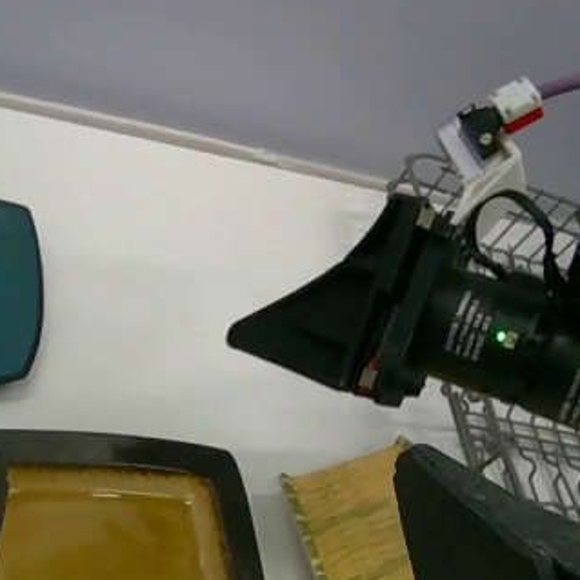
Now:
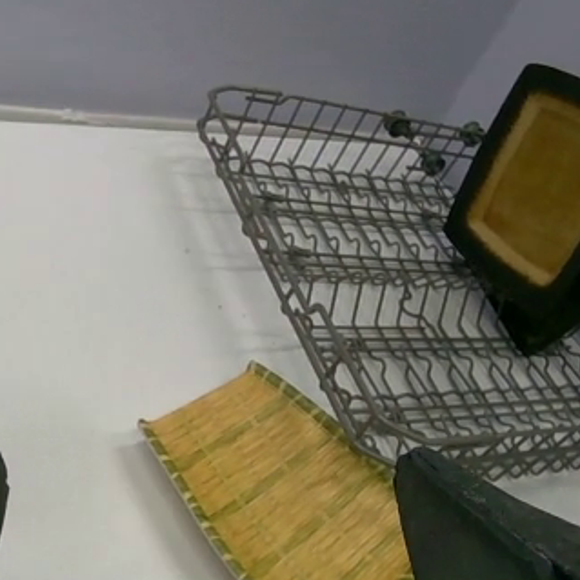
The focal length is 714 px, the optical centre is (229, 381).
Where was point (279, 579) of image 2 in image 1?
out of view
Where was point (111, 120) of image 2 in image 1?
[301, 167]
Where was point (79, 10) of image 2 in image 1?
[295, 58]
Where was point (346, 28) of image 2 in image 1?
[556, 113]
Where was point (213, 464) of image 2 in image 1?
[345, 534]
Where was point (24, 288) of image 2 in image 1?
[192, 317]
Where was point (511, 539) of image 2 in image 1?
on the gripper
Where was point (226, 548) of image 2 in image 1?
out of view
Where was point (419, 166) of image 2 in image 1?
out of view
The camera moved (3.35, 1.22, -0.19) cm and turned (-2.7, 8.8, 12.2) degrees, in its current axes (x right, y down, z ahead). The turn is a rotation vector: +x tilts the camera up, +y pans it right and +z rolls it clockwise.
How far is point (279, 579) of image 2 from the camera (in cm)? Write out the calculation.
Same point in image 1: out of view, so can't triangulate
Estimated depth ≈ 47.8 cm
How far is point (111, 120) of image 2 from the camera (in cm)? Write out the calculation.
Same point in image 1: (301, 167)
Lens distortion: small
Corrected for the turn = (301, 167) rotated by (2.7, -8.8, -12.2) degrees = (141, 131)
Shift in x = 141 − 111 = 30 px
Pixels from centre = 141 − 229 = -88 px
Depth = (focal length × move right − pixels from centre × move ahead) ÷ shift = (714 × 3.35 − (-88) × (-0.19)) ÷ 30 = (2391.9 − 16.72) ÷ 30 = 2375.18 ÷ 30 = 79.2 cm
